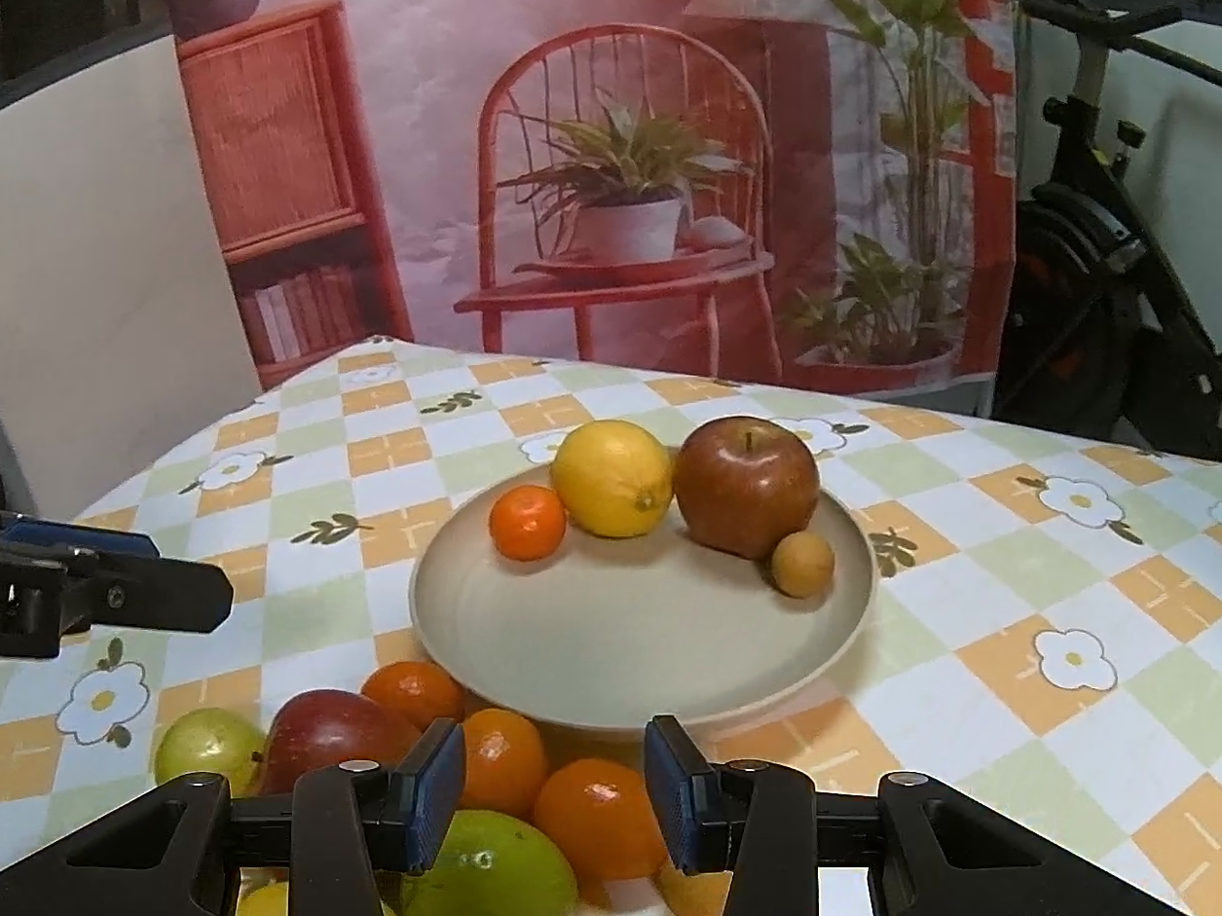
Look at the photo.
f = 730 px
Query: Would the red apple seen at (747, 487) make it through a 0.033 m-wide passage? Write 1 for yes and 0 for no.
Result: 0
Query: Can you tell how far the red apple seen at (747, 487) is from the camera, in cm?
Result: 30 cm.
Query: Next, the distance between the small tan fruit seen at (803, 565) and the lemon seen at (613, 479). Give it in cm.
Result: 9 cm.
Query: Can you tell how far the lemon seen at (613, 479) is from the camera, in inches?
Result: 13 in.
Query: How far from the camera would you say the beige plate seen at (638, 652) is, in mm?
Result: 288 mm.
